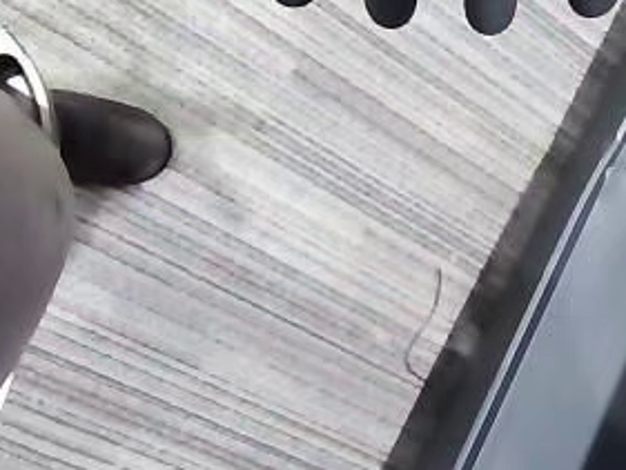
The estimated depth of pixel <272, 214> from the camera is 23.2 inches.
The Euclidean distance from pixel <103, 47> to pixel <87, 154> measures 3.6 inches.
Along the camera's viewing axis, pixel <188, 52> is 22.4 inches out.
